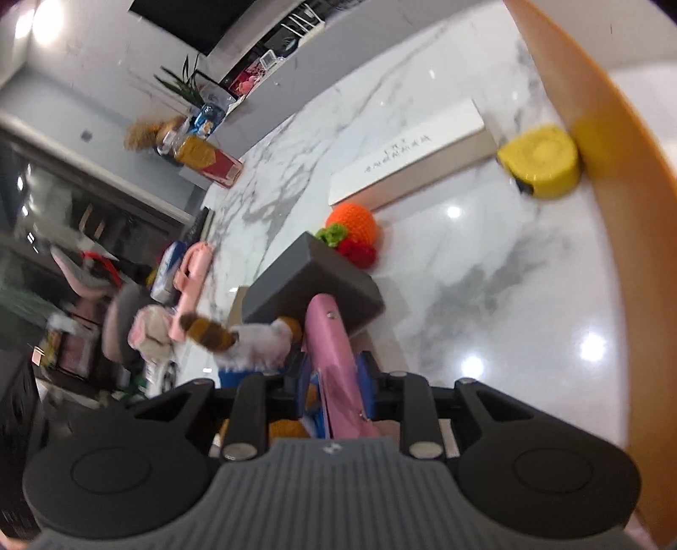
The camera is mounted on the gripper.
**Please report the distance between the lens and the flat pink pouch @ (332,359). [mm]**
Around 151 mm.

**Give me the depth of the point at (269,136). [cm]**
It's roughly 61 cm from the lens.

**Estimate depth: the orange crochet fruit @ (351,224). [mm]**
248 mm from the camera.

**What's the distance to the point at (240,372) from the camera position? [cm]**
18 cm from the camera.

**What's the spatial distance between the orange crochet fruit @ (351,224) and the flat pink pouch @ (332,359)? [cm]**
About 13 cm.

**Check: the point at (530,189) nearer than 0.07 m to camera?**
no

